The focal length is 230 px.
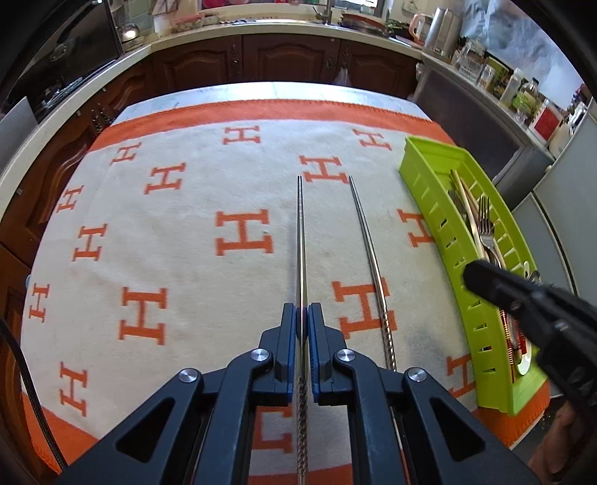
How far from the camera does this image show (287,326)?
100 mm

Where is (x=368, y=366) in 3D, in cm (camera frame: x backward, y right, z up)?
(-7.3, 2.6, -4.1)

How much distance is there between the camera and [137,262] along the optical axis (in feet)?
0.54

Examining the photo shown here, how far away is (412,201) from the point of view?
0.740 feet

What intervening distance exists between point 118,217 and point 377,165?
0.973 feet

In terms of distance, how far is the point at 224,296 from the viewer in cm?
16.0

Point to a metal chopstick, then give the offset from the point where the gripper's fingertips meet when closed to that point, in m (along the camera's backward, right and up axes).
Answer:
(300, 231), offset (-0.058, 0.003, 0.053)

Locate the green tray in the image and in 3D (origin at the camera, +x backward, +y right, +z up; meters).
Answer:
(422,175), at (-0.202, 0.129, 0.080)

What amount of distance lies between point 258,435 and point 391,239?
193 millimetres

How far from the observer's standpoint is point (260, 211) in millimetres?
199

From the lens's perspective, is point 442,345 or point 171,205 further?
point 171,205

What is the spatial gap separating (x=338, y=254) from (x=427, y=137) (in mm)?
302

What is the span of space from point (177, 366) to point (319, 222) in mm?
164

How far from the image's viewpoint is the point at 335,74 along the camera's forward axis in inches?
27.72

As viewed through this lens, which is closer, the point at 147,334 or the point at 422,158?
the point at 147,334

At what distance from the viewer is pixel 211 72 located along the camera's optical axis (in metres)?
0.62

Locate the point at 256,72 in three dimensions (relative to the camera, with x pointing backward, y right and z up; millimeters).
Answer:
(-664, -156, 691)

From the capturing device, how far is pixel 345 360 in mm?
76

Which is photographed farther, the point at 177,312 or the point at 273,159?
the point at 273,159
